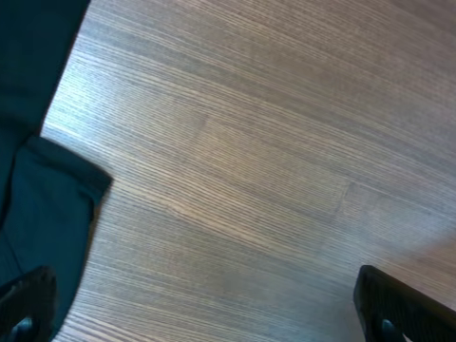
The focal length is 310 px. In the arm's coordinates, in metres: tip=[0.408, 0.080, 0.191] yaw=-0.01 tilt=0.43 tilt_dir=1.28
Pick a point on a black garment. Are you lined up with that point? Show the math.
Black garment: pixel (4, 194)
Where the gripper would land: (180, 198)
Gap right in the picture ≈ -0.150 m
Gap up in the picture ≈ 0.004 m
Picture right, in the arm's axes = (cos(yaw), sin(yaw)) = (cos(-0.01), sin(-0.01)) = (1.000, -0.010)
Picture up, in the arm's axes = (-sin(yaw), cos(yaw)) = (0.010, 1.000)
Move = gap right × picture right + gap up × picture up = -0.150 × (1.000, -0.010) + 0.004 × (0.010, 1.000) = (-0.150, 0.005) m
New position = tip + move = (0.408, 0.080) + (-0.150, 0.005) = (0.258, 0.085) m
Distance to move = √((-0.150)² + 0.005²) = 0.150 m
Lined up (within 0.02 m)? 0.150 ≥ 0.02, so no
